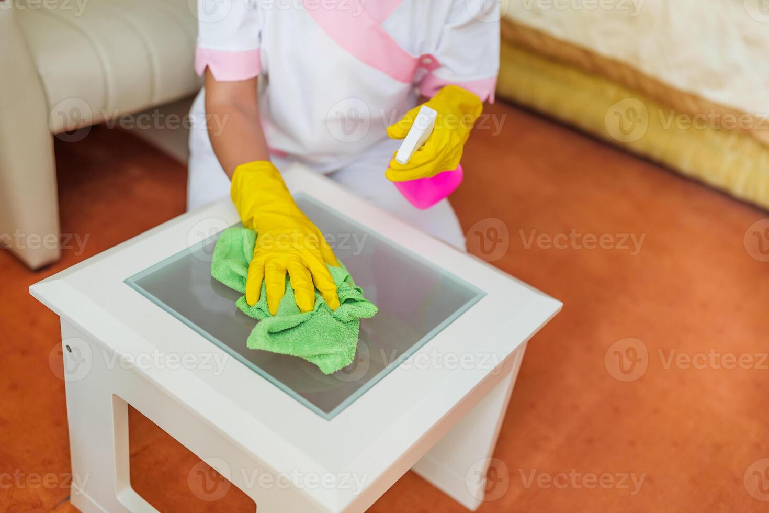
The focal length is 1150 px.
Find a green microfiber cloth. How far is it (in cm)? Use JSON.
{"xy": [289, 321], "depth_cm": 135.5}
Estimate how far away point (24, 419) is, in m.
1.720
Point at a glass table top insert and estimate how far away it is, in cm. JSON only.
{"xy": [371, 270], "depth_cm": 152.2}
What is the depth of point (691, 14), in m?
2.352
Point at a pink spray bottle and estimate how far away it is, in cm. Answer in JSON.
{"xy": [432, 183], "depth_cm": 166.3}
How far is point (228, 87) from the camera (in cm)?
169.0
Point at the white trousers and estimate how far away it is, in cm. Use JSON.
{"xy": [346, 176], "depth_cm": 187.3}
